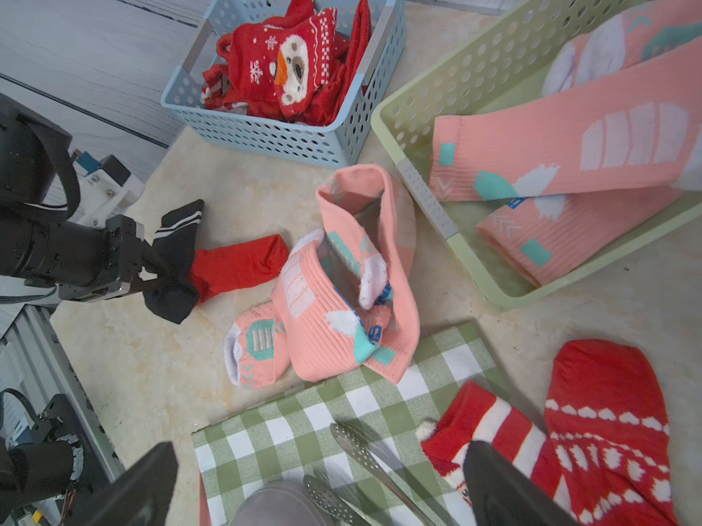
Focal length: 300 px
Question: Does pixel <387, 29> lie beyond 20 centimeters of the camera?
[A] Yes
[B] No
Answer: [A]

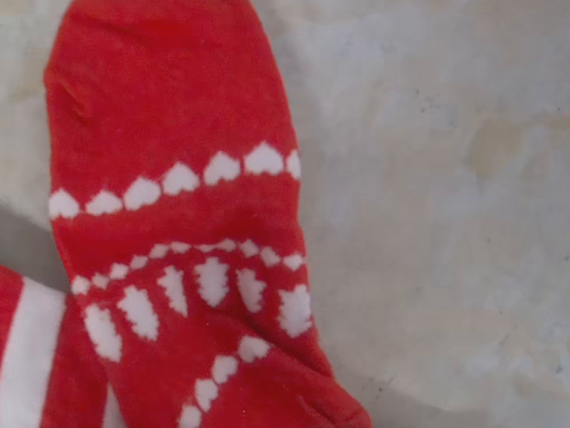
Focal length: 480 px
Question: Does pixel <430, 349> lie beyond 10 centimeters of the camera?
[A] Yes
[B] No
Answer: [A]

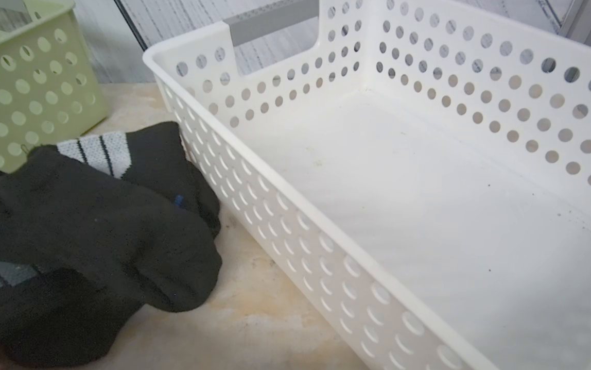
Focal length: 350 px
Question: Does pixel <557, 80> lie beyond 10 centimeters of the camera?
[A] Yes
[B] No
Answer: [A]

